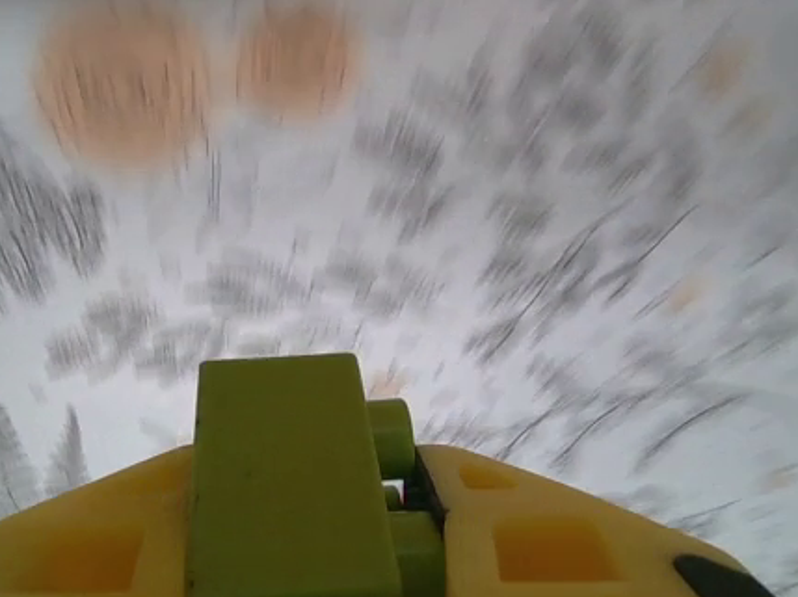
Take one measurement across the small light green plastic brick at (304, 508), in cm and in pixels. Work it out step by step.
Real size ≈ 1.9 cm
Opposite edges: (192, 508), (384, 508)
Size in the image = 384 − 192 = 192 px
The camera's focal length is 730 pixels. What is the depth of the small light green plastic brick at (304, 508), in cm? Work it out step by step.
Depth = focal length × real size ÷ size in the image = 730 × 1.9 ÷ 192 = 7.2 cm
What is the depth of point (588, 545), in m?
0.067
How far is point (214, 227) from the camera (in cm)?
18.7
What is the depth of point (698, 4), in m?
0.193
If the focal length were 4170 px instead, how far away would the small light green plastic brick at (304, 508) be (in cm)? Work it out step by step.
Depth = focal length × real size ÷ size in the image = 4170 × 1.9 ÷ 192 = 41.3 cm
